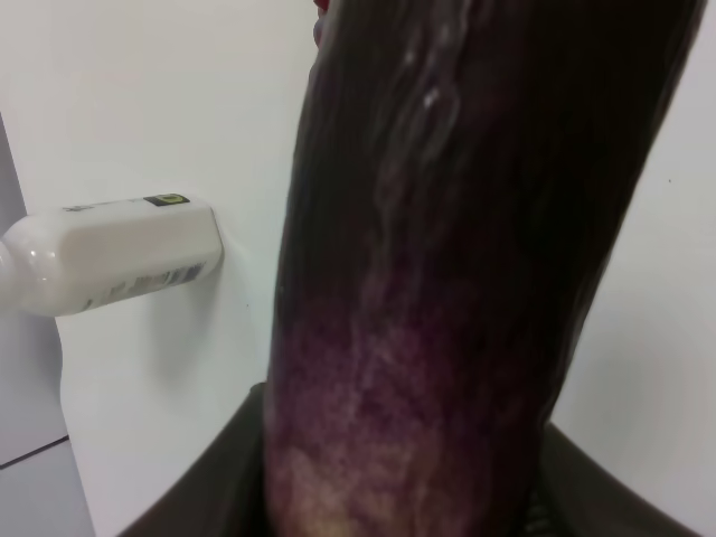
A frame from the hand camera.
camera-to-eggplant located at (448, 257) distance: 69 mm.
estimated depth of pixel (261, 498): 90 mm.
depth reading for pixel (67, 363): 535 mm.
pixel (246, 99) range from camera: 377 mm.
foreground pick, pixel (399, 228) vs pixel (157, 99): Pixel (399, 228).
